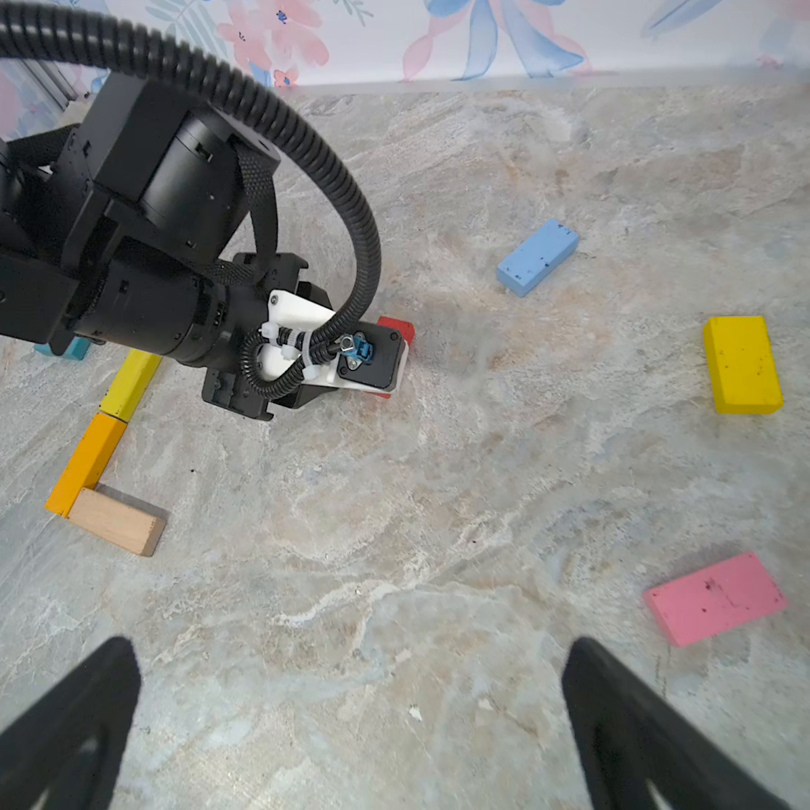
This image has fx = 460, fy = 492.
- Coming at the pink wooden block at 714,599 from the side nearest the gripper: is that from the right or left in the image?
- Left
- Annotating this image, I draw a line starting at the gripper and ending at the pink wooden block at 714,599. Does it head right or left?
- Right
